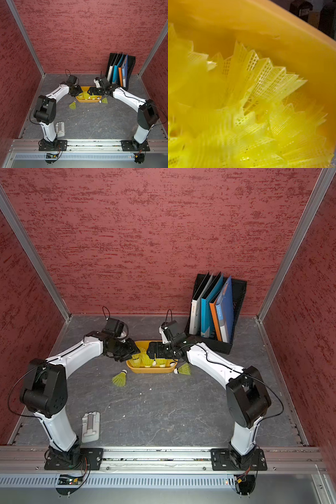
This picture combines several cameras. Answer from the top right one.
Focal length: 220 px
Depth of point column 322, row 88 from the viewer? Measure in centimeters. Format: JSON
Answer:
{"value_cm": 25.9}
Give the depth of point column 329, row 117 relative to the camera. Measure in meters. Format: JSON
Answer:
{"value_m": 0.258}
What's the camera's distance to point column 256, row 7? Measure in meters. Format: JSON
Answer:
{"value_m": 0.132}
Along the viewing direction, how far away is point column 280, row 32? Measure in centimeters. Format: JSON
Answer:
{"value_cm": 18.1}
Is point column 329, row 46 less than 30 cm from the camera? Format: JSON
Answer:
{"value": true}
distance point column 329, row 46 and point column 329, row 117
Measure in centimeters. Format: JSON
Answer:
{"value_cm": 8.4}
